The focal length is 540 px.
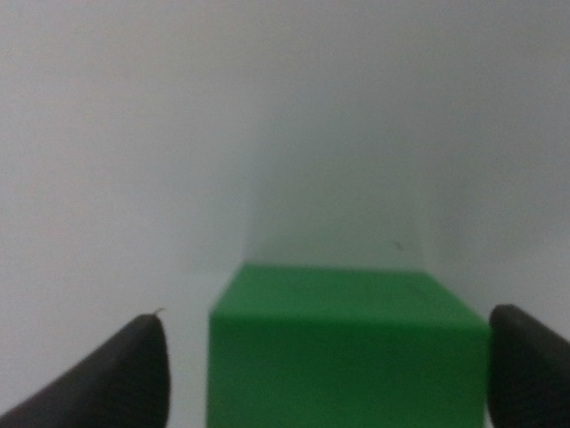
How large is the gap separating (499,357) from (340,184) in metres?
0.06

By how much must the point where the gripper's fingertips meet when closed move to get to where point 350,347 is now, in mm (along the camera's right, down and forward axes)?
(3, -3, -16)

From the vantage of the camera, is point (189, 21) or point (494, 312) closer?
point (494, 312)

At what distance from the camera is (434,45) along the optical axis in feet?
0.47

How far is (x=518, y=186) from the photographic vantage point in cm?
14.5

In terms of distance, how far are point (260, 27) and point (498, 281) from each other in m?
0.10

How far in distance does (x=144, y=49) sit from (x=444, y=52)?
81mm

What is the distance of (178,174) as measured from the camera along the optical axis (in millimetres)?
149

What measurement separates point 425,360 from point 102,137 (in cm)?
10.2

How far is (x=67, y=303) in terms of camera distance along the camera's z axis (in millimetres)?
152

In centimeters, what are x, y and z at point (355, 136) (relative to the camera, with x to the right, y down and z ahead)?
(1.9, -2.1, 14.7)

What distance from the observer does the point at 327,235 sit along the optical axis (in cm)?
14.8

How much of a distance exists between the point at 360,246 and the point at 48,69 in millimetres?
97

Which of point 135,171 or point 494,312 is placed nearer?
point 494,312

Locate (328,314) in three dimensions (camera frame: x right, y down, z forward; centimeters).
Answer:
(0.9, 2.0, 10.5)

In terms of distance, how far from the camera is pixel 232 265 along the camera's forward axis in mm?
149

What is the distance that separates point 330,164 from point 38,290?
0.09 m

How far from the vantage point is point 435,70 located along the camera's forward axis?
14.5 centimetres

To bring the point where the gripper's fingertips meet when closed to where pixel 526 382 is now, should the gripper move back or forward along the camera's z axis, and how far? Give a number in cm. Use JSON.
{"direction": "back", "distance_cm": 2.3}

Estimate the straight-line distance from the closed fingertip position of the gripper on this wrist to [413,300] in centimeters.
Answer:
2.2

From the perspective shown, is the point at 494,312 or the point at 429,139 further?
the point at 429,139

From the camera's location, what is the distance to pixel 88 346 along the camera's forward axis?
0.499 feet

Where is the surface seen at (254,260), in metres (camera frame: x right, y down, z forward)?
(-0.008, 0.013, 0.149)

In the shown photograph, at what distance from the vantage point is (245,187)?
0.15 meters

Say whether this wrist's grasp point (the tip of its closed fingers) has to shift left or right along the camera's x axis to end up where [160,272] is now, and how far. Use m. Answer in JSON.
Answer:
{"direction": "left", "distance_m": 0.044}
